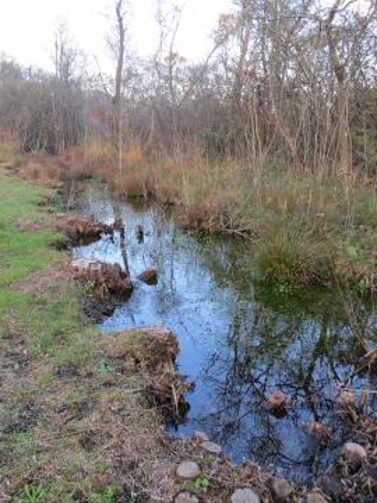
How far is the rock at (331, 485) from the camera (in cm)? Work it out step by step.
Opposite edges: (319, 476), (344, 496)
True span ≈ 16.6 cm
Span in the image = √((344 − 319)² + (496 − 476)²) = 32 px
Focal length ≈ 370 px
Distance from the camera = focal length × true span / span in the image = 370 × 16.6 / 32 = 191.9 cm
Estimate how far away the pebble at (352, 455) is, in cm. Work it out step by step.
Opposite edges: (353, 442), (354, 468)
True span ≈ 15.0 cm
Span in the image = √((354 − 353)² + (468 − 442)²) = 26 px
Distance from the camera = focal length × true span / span in the image = 370 × 15.0 / 26 = 213.5 cm
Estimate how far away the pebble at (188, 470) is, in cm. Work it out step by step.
Opposite edges: (175, 470), (200, 470)
True span ≈ 13.0 cm
Span in the image = 200 − 175 = 25 px
Distance from the camera = focal length × true span / span in the image = 370 × 13.0 / 25 = 192.4 cm
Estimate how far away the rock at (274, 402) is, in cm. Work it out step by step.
Opposite edges: (277, 390), (277, 416)
True span ≈ 19.0 cm
Span in the image = 416 − 390 = 26 px
Distance from the camera = focal length × true span / span in the image = 370 × 19.0 / 26 = 270.4 cm
